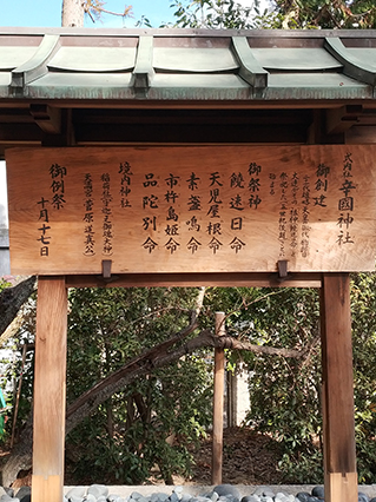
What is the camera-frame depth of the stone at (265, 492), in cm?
336.6
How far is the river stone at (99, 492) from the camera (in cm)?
336.6
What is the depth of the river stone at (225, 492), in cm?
331.7
